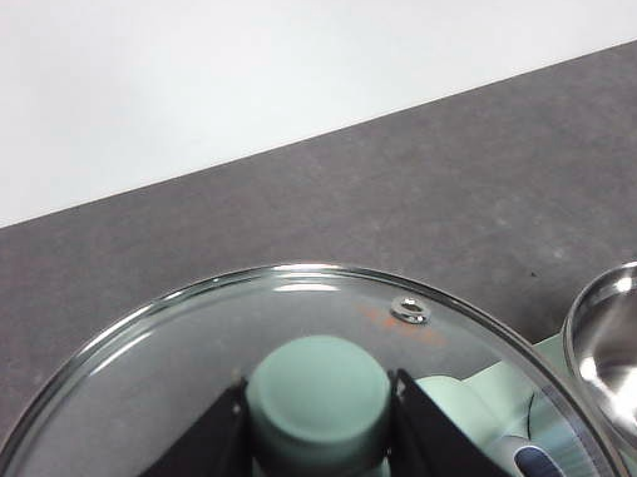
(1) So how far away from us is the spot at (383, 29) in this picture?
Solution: 0.64 m.
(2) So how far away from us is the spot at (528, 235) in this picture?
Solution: 0.56 m.
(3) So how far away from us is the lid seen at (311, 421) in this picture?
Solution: 0.10 m.
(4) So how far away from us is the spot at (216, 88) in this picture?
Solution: 0.60 m.
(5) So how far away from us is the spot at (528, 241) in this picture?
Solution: 0.56 m.
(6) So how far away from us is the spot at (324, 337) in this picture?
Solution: 0.11 m.
